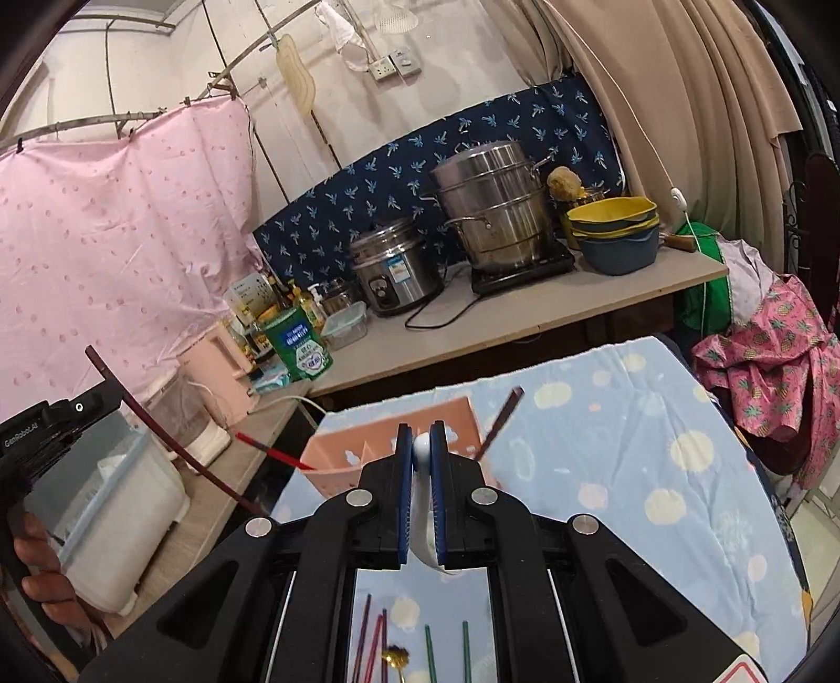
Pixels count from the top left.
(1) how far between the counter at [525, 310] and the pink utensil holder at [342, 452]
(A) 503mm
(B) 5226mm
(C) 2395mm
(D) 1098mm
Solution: A
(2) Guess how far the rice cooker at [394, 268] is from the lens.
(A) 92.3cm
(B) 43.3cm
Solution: A
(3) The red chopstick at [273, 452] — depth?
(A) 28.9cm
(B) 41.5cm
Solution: A
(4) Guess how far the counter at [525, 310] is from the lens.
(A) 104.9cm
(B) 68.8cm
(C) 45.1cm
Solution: B
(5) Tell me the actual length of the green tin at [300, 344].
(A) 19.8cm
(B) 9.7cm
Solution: A
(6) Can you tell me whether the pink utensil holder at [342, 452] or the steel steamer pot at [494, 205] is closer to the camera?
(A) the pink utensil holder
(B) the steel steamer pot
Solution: A
